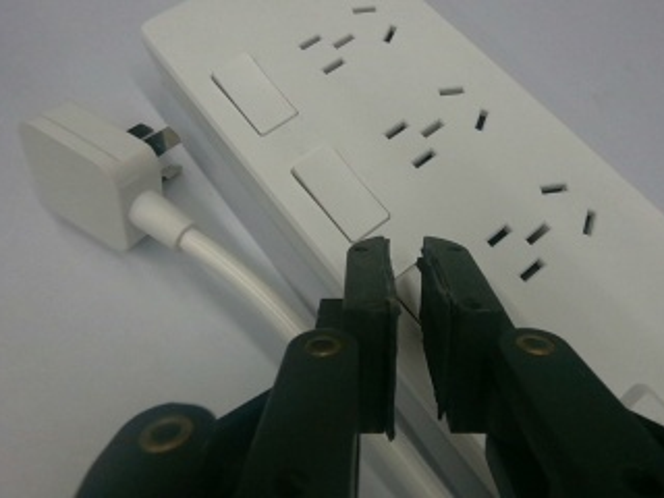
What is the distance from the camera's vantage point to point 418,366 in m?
0.093

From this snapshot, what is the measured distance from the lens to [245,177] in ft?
0.473

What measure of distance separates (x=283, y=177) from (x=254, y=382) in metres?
0.061

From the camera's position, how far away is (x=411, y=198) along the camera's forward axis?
128 mm

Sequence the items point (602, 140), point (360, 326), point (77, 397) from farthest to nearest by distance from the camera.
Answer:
point (602, 140), point (77, 397), point (360, 326)

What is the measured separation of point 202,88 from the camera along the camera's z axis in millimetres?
146

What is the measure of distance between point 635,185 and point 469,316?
124mm

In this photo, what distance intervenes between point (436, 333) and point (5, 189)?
161 millimetres

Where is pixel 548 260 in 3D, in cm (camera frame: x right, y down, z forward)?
(5.9, 0.3, 11.9)

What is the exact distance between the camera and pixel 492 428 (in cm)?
6.8

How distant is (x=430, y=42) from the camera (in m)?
0.148

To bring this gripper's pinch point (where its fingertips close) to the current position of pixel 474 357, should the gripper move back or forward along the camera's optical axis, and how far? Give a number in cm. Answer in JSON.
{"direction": "back", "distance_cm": 4.1}

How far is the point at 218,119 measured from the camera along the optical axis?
0.141m

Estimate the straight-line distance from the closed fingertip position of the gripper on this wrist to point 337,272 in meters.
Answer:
0.018

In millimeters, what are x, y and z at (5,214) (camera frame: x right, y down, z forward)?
(-111, -12, 161)

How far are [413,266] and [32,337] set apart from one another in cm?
11.9

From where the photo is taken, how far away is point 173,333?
0.470 feet

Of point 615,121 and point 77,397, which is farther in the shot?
point 615,121

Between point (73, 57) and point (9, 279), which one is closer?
point (9, 279)

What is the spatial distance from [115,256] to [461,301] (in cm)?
12.3

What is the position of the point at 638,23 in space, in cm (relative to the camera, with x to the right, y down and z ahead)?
(12.7, -9.4, 17.7)

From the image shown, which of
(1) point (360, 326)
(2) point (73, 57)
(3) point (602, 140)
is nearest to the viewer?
(1) point (360, 326)

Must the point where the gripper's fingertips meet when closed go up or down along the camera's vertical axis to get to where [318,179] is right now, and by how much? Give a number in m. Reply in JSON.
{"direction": "up", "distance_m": 0.026}

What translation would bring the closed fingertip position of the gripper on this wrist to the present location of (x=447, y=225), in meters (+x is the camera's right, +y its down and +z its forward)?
(0.015, -0.013, 0.013)

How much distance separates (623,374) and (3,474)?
16.8 centimetres

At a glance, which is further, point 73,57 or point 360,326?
point 73,57

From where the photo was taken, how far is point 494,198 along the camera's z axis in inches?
4.97
